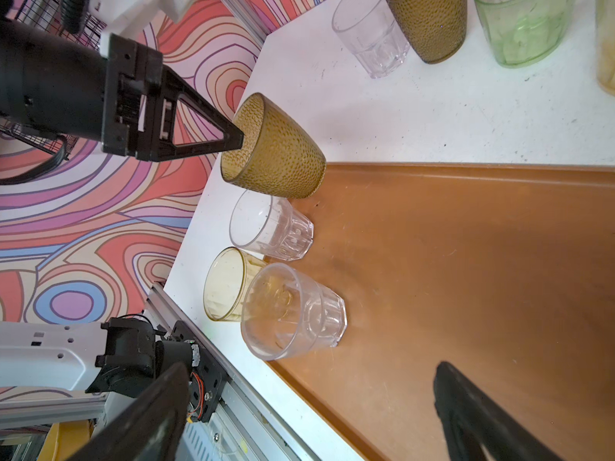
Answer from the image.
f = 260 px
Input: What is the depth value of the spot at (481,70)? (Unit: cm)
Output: 29 cm
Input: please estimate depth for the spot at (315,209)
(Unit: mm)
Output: 379 mm
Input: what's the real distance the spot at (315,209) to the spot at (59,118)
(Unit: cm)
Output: 28 cm
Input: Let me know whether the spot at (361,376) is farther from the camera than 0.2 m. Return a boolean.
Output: true
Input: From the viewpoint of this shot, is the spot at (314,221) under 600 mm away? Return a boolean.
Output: true
